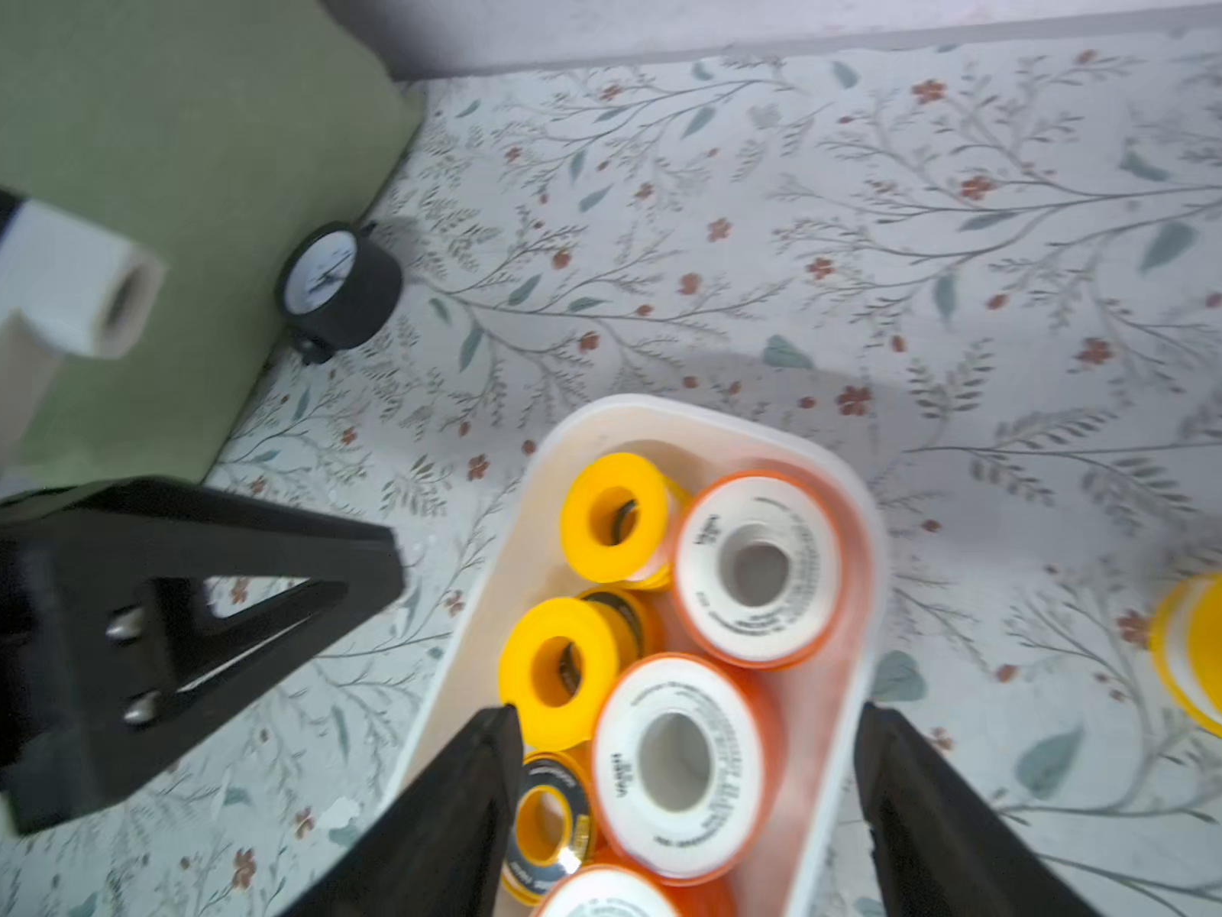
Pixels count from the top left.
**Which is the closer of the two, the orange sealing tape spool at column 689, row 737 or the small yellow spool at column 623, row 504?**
The orange sealing tape spool.

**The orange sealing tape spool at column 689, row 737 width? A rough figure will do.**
Close to 74mm.

